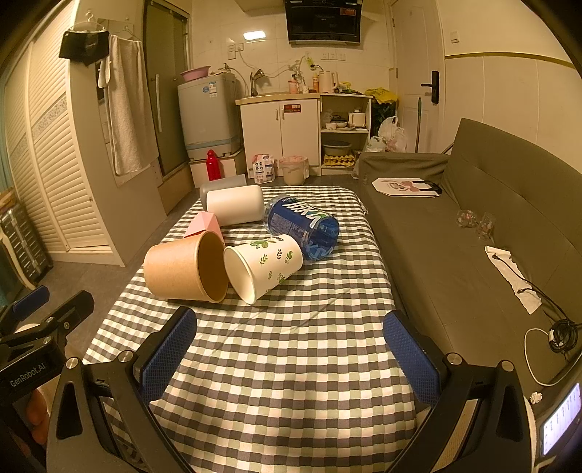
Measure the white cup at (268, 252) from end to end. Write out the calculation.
Actual size: about 9.6 cm
Edge pixels: (230, 282), (291, 236)
Apparent size = sqrt((291 - 230)^2 + (282 - 236)^2) = 76 px
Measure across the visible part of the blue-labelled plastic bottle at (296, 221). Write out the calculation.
Actual size: about 11.8 cm
Edge pixels: (268, 203), (333, 246)
Apparent size = sqrt((333 - 268)^2 + (246 - 203)^2) = 78 px
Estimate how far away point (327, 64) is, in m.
1.704
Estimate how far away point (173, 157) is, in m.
1.681
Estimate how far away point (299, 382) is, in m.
0.178
